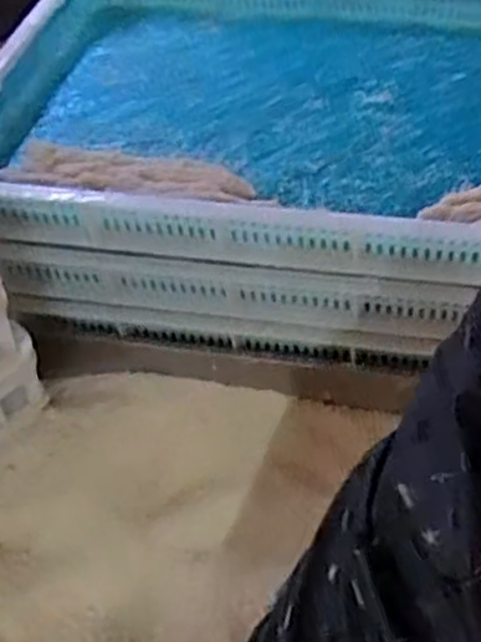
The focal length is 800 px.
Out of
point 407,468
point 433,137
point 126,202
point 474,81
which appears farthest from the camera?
point 474,81

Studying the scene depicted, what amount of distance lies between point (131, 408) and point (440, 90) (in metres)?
0.40

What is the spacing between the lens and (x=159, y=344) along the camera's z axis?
694 millimetres

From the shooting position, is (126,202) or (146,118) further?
(146,118)

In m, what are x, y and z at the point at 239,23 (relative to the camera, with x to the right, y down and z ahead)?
(0.000, -0.294, 0.831)

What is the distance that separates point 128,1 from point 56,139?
0.27 meters

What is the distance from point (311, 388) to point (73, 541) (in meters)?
0.23

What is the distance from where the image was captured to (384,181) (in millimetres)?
634

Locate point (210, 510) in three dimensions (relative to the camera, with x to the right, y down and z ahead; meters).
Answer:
(-0.024, 0.152, 0.636)

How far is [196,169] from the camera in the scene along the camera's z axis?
64.5 centimetres

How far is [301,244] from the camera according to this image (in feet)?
1.91

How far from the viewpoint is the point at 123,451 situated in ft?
2.21

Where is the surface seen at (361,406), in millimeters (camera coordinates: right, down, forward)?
(101, 72, 665)

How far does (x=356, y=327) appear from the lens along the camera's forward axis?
2.070 ft

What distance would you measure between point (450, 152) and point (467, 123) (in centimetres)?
4.8

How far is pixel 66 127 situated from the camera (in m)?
0.73

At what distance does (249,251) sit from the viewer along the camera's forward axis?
1.970 ft

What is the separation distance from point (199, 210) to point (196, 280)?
6.6 centimetres

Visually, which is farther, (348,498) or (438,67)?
(438,67)

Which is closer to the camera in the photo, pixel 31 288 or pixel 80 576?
pixel 80 576

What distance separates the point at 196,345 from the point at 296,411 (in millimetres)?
105

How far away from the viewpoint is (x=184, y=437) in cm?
67.5

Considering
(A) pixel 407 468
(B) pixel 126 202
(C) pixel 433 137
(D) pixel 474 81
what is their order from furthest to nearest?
(D) pixel 474 81, (C) pixel 433 137, (B) pixel 126 202, (A) pixel 407 468
